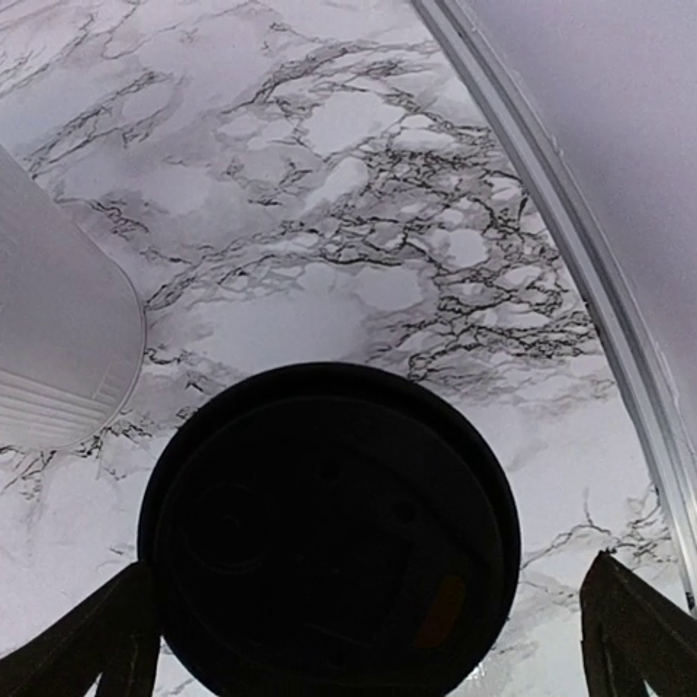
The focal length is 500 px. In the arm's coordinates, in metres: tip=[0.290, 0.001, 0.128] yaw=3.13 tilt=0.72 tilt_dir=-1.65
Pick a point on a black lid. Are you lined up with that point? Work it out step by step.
Black lid: at (330, 530)
Spot straight below the gripper: (370, 597)
Error right in the picture ≈ -0.008 m
Error up in the picture ≈ 0.014 m
Picture right, in the arm's axes = (cos(yaw), sin(yaw)) = (cos(3.13), sin(3.13)) = (-1.000, 0.012)
Picture up, in the arm's axes = (-sin(yaw), cos(yaw)) = (-0.012, -1.000)
Move = error right × picture right + error up × picture up = -0.008 × (-1.000, 0.012) + 0.014 × (-0.012, -1.000) = (0.008, -0.014) m
Goal = tip + move = (0.290, 0.001) + (0.008, -0.014) = (0.298, -0.013) m
Distance to move = √(0.008² + (-0.014)²) = 0.016 m
Lined up (within 0.02 m)? 0.016 < 0.02, so yes
